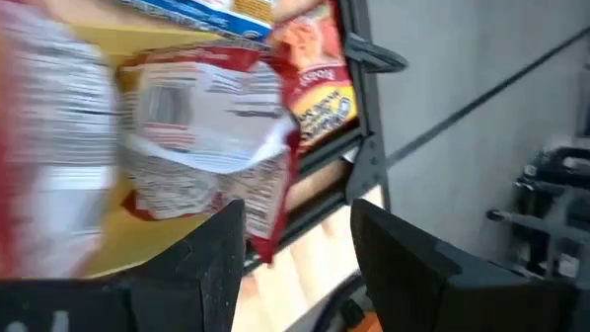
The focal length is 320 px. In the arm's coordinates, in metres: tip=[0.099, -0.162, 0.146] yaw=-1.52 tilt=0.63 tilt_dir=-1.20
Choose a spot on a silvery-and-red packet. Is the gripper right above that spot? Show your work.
Silvery-and-red packet: pixel (205, 133)
Where the gripper would land: (232, 179)
Error right in the image ≈ -0.007 m
Error up in the image ≈ 0.020 m
Image right, in the arm's axes = (cos(yaw), sin(yaw)) = (cos(-1.52), sin(-1.52)) = (0.051, -0.999)
Image up, in the arm's axes = (-sin(yaw), cos(yaw)) = (0.999, 0.051)
Move = error right × image right + error up × image up = -0.007 × (0.051, -0.999) + 0.020 × (0.999, 0.051) = (0.020, 0.008) m
New position = tip + move = (0.099, -0.162) + (0.020, 0.008) = (0.119, -0.154) m
Distance to move = √(0.020² + 0.008²) = 0.022 m
Lined up (within 0.02 m)? 0.022 ≥ 0.02, so no
